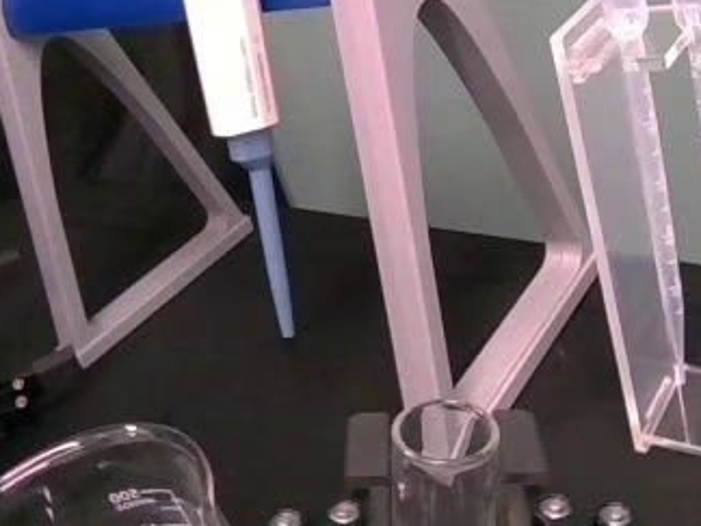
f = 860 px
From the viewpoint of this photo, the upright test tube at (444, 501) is 14 centimeters away.
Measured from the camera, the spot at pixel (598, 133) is 30 centimeters away.
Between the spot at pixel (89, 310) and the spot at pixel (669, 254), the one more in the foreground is the spot at pixel (669, 254).
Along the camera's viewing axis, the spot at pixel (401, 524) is 14 centimeters out.
